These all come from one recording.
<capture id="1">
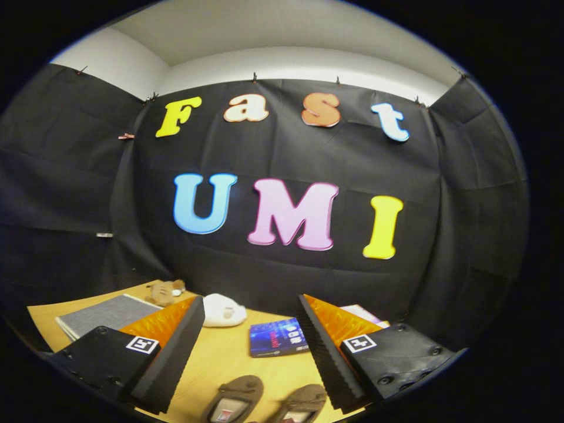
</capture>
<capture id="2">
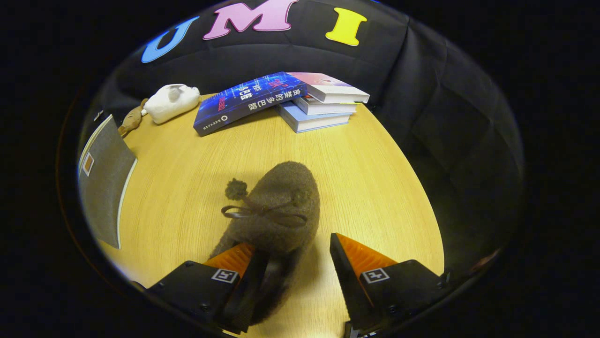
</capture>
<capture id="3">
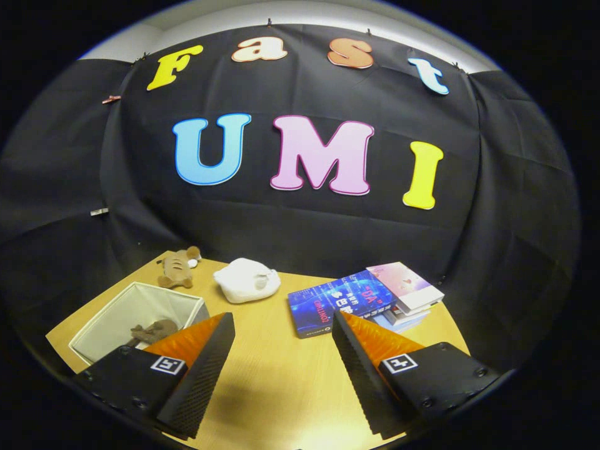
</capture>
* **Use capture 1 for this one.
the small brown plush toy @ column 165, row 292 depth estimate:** 64.3 cm
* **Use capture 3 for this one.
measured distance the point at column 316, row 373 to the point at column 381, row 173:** 75.5 cm
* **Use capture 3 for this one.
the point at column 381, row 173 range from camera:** 71.4 cm
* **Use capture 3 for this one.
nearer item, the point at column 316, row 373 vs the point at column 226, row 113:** the point at column 316, row 373
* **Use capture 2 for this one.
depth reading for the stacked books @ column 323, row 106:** 31.2 cm
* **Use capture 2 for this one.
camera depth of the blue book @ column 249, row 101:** 27.1 cm
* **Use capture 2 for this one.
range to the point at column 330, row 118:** 34.1 cm
